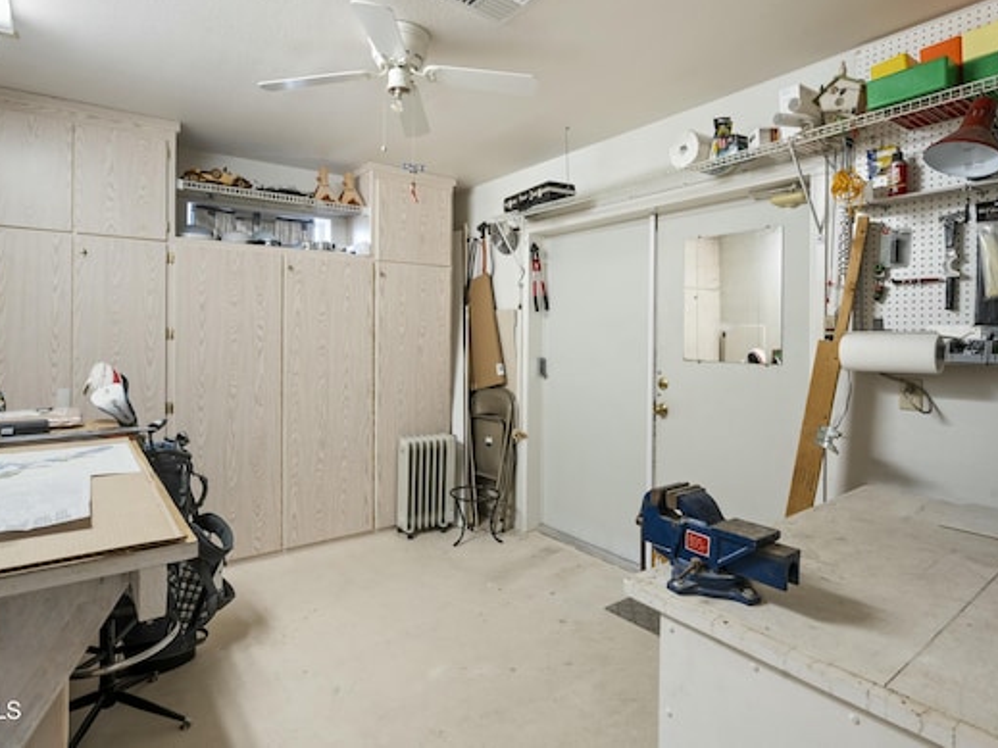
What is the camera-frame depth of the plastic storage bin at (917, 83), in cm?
177.3
